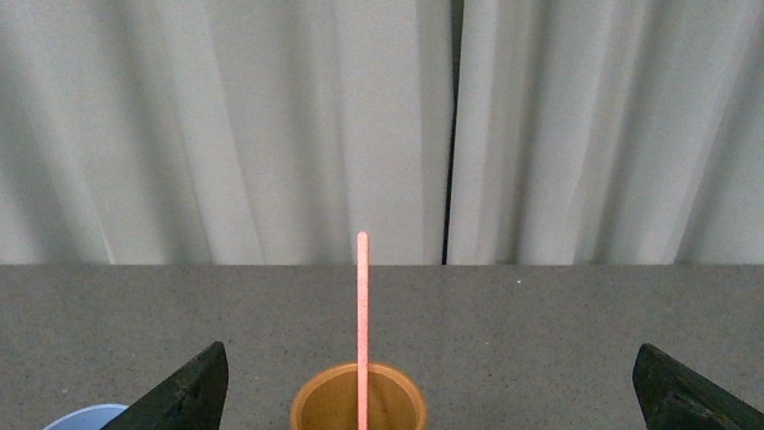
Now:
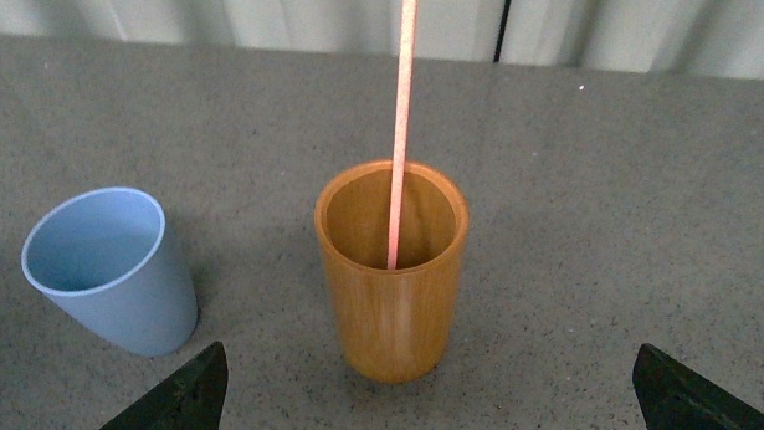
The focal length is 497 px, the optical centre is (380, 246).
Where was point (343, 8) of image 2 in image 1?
[309, 228]
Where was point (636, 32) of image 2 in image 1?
[556, 234]
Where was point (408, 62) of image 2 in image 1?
[364, 283]
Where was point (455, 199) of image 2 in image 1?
[413, 393]
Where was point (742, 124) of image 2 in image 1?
[658, 303]
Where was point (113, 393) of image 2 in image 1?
out of view
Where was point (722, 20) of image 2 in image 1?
[621, 221]
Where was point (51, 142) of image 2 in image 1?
[32, 362]
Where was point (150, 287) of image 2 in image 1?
out of view
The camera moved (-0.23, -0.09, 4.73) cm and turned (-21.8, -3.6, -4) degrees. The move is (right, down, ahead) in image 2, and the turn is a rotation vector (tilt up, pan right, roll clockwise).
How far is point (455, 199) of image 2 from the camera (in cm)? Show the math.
Same point in image 1: (413, 393)
Lens distortion: small
With the camera's turn undone = (413, 393) rotated by (21.8, 3.6, 4) degrees = (440, 203)
Disparity in x = 440 − 455 = -15 px
Pixels from centre = 440 − 380 = 60 px
Depth = (focal length × move right − pixels from centre × move ahead) / disparity = (497 × (-0.23) − 60 × 4.73) / (-15) = (-114.31 − 283.8) / (-15) = -398.11 / (-15) = 26.5 cm
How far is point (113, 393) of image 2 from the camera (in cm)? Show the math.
Same point in image 1: out of view, so can't triangulate
Depth by eye ≈ 32.4 cm
